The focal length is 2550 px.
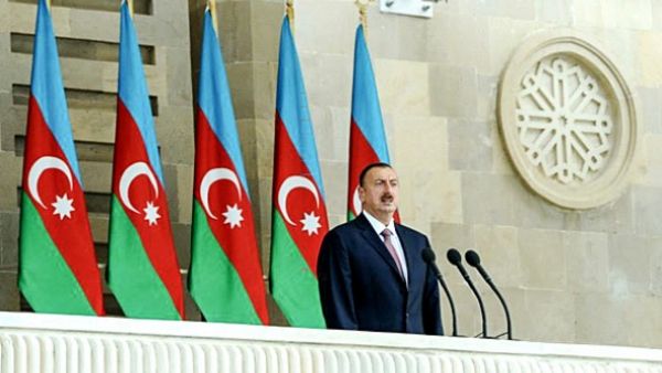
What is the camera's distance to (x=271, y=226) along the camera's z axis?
1302cm

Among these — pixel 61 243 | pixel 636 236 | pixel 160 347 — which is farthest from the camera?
pixel 636 236

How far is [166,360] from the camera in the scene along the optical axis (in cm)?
976

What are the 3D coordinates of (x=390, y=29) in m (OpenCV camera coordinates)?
(0.32, -0.86, 13.96)

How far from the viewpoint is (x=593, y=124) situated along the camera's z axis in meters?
14.5

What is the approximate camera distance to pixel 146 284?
12.5m

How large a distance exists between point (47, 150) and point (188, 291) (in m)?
1.13

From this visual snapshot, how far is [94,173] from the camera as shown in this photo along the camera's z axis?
43.0 ft

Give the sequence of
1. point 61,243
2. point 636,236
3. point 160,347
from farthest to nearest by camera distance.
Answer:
1. point 636,236
2. point 61,243
3. point 160,347

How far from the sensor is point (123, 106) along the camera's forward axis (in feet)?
41.5

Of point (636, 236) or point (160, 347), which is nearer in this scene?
point (160, 347)

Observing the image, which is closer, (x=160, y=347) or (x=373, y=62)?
(x=160, y=347)

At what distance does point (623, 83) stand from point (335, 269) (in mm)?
4283

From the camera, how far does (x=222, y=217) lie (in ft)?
42.0

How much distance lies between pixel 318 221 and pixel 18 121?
1604 millimetres

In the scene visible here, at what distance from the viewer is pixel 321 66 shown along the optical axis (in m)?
13.7

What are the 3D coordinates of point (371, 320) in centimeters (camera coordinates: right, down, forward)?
(17, 57, 1078)

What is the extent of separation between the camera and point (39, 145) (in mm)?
12352

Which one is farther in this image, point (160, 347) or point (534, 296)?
point (534, 296)

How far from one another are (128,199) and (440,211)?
2.10 metres

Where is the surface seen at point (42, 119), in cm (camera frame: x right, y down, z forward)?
(-140, -32, 1242)

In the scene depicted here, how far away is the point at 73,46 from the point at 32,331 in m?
3.97

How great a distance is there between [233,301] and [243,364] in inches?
109
